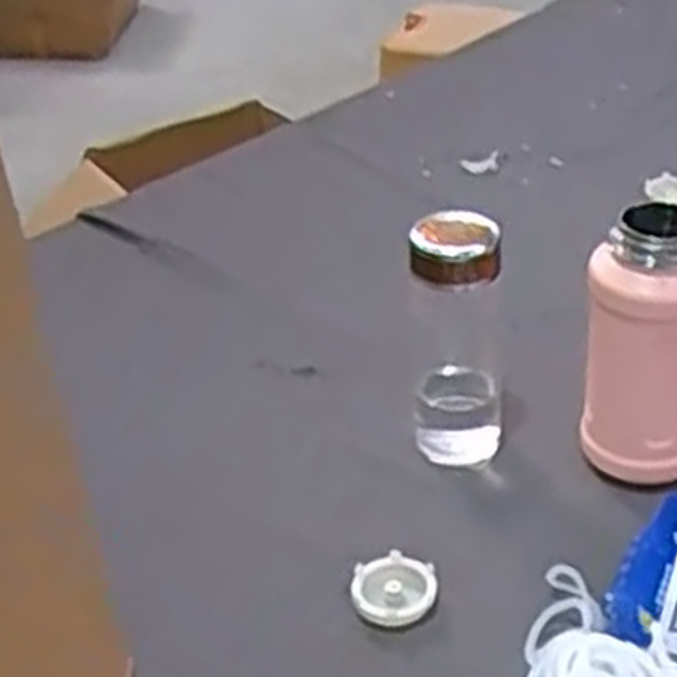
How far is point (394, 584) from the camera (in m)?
0.850
